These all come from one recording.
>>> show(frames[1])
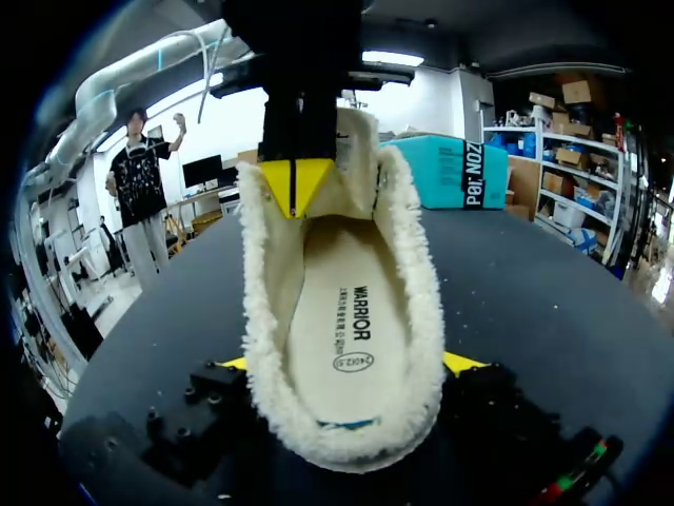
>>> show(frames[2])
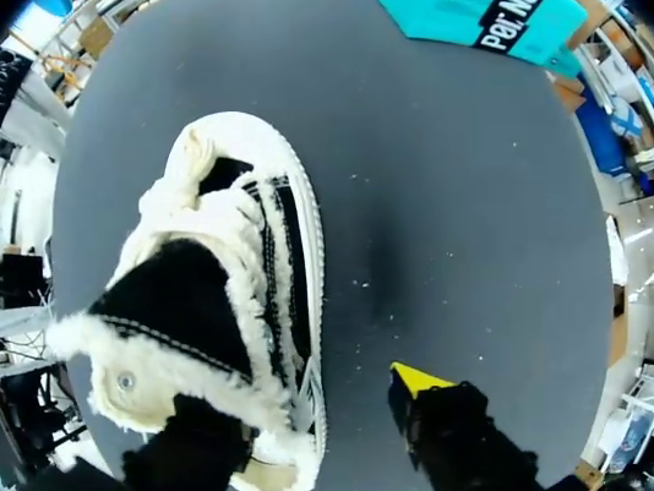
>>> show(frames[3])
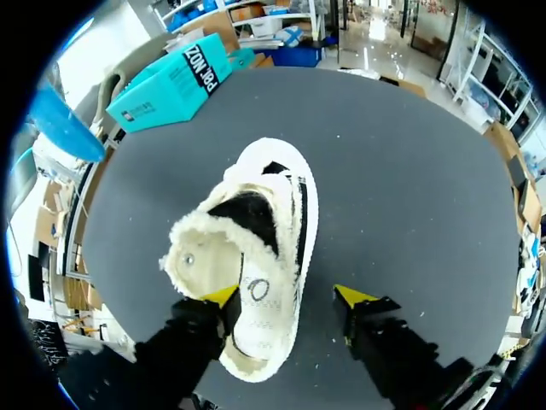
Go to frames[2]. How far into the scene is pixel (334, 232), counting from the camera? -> approx. 0.172m
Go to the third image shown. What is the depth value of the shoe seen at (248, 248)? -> approx. 0.081m
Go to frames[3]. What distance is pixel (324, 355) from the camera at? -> approx. 0.155m
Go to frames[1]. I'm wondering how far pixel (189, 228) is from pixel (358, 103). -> approx. 2.834m
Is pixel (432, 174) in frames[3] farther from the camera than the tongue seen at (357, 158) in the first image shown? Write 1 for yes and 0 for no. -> 1
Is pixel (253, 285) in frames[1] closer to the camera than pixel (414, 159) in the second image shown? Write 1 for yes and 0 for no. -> 1
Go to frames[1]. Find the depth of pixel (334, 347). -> approx. 0.096m
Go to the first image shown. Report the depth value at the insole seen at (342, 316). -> approx. 0.111m
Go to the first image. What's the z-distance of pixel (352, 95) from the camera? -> approx. 1.430m
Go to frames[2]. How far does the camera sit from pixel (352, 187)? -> approx. 0.175m
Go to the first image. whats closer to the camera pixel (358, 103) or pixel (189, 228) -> pixel (358, 103)
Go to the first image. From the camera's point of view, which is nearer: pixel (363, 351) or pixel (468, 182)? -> pixel (363, 351)
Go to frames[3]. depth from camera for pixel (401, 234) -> approx. 0.182m
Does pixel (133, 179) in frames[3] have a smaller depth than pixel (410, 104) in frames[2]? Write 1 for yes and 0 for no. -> 0
